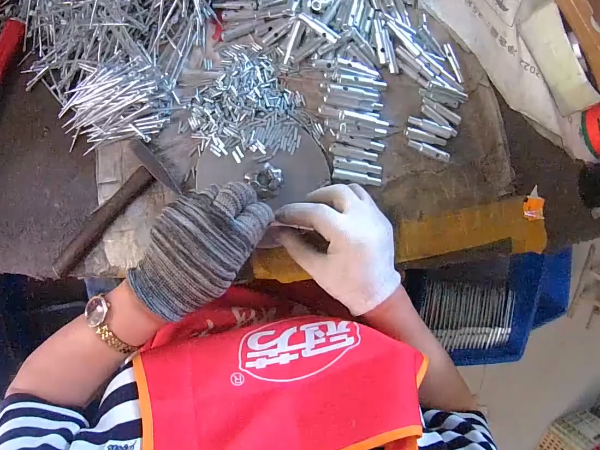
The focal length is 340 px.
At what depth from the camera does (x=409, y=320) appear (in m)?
0.311

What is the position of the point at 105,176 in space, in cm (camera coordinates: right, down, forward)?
(-20.1, -4.9, 30.6)

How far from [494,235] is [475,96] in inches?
6.45

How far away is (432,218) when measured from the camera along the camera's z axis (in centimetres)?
34.1

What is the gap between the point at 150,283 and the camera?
0.243 m

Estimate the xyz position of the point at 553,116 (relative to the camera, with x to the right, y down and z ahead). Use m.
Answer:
(0.350, -0.132, 0.341)

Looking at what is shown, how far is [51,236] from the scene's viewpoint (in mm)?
295

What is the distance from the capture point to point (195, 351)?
10.07 inches

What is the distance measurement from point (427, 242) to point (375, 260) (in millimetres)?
97

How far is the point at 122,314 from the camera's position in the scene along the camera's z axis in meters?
0.238

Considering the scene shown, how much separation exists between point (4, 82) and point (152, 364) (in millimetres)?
392

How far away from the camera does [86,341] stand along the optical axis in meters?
0.228

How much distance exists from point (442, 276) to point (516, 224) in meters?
0.257

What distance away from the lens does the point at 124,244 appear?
0.309 metres

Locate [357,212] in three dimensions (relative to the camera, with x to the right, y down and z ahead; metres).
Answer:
(0.049, -0.010, 0.283)

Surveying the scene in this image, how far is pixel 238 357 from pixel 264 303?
12.2 cm

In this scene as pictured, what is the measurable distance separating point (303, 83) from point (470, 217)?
0.234m

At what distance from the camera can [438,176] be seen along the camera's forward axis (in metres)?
0.339
